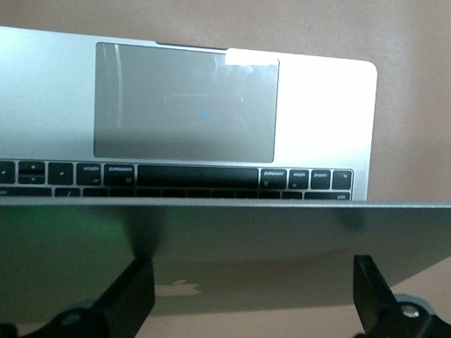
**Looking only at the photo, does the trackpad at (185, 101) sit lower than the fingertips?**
No.

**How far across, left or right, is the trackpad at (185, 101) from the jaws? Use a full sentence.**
Compared with the fingertips, the trackpad at (185, 101) sits off to the side by 5.9 cm left.

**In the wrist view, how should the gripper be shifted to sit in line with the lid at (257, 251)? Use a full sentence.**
Aligning the claw with the lid at (257, 251) in the gripper frame takes 0.2 cm right and 0.9 cm up.

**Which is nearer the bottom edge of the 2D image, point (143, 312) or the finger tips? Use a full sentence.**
Point (143, 312) is nearer the bottom of the 2D image than the finger tips.

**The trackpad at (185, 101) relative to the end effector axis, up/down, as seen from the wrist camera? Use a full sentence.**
To bring the jaws onto the trackpad at (185, 101) vertically in the wrist view, the gripper should travel 7.9 cm up.

